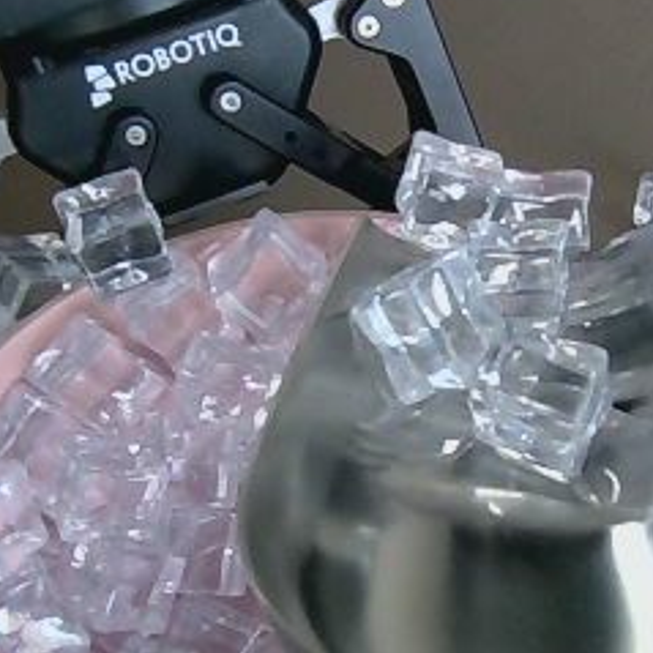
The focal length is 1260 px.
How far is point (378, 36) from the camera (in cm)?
31.4
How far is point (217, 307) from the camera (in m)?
0.32
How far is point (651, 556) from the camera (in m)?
0.16
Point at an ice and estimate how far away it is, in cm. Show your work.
Pixel: (113, 233)
Opposite edges: (94, 179), (132, 284)
Size in the image = sqrt((132 - 94)^2 + (284 - 179)^2) = 112 px
Actual size ≈ 2.6 cm
Depth = focal length * actual size / size in the image = 1260 * 2.6 / 112 = 29.2 cm
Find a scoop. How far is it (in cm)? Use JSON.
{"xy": [539, 643], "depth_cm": 15.4}
